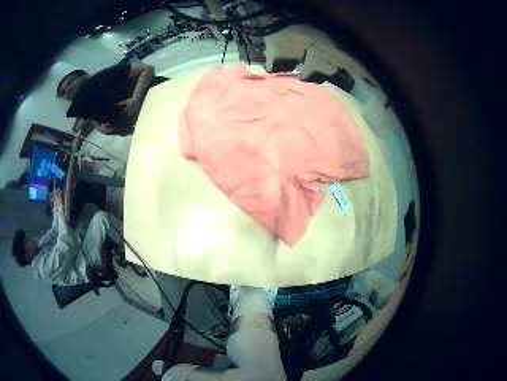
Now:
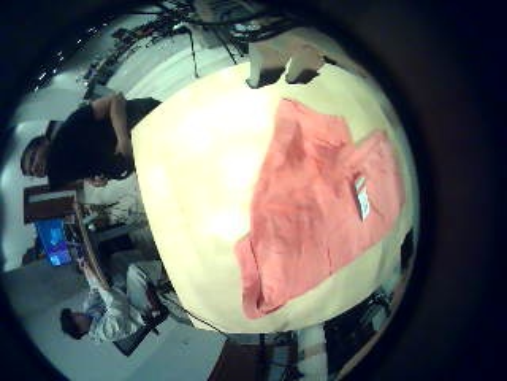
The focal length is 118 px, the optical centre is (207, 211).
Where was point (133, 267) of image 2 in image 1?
[101, 214]
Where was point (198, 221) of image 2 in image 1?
[166, 137]
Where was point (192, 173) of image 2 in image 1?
[175, 111]
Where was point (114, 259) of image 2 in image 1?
[86, 208]
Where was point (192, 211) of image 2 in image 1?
[164, 131]
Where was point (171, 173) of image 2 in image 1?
[163, 111]
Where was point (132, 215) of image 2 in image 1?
[116, 178]
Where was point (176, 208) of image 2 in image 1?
[155, 130]
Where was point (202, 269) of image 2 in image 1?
[153, 174]
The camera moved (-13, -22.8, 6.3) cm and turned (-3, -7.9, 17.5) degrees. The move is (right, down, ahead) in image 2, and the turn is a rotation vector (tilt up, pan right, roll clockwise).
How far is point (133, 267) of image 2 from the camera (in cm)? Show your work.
In image 1: (101, 214)
Lens distortion: too large to triangulate
Depth by eye ≈ 78.2 cm
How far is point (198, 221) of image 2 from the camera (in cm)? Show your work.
In image 1: (166, 137)
Lens distortion: too large to triangulate
Depth by eye ≈ 26.4 cm
